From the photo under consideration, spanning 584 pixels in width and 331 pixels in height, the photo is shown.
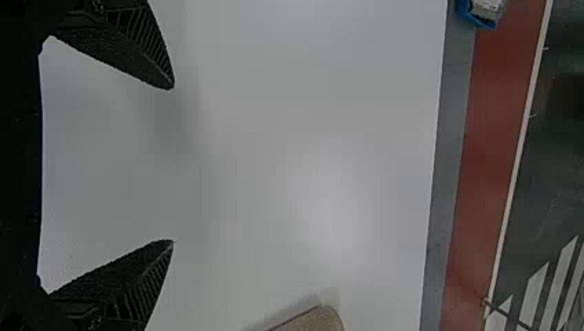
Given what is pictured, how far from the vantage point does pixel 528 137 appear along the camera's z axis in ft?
8.230

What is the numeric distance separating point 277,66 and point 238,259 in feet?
0.650

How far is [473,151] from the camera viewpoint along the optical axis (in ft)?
6.761

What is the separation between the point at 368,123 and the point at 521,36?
7.941 ft

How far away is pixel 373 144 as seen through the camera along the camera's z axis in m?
0.334

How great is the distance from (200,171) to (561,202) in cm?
451.9

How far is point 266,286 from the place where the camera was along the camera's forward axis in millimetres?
324

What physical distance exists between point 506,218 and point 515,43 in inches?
60.21

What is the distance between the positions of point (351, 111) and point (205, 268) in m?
0.216

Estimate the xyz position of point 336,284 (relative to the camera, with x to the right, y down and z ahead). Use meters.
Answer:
(0.055, 0.148, 0.365)

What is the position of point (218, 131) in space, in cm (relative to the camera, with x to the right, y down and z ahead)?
(-6.8, -3.0, 27.4)

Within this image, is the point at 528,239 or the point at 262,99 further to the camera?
the point at 528,239

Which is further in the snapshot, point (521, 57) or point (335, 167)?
point (521, 57)

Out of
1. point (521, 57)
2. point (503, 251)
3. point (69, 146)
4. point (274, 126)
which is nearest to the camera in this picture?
point (69, 146)

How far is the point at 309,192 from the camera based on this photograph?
31.4 centimetres

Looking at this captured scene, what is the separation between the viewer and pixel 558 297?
14.622ft

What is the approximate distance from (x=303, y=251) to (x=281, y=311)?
75 mm

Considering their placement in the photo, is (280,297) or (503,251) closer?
(280,297)

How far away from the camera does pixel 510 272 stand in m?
3.052

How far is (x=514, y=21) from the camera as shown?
76.07 inches

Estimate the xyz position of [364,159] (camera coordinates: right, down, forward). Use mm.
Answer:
(81, -6, 333)

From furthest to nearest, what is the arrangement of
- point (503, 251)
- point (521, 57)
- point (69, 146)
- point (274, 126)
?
point (503, 251) → point (521, 57) → point (274, 126) → point (69, 146)

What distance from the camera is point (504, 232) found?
8.985 ft
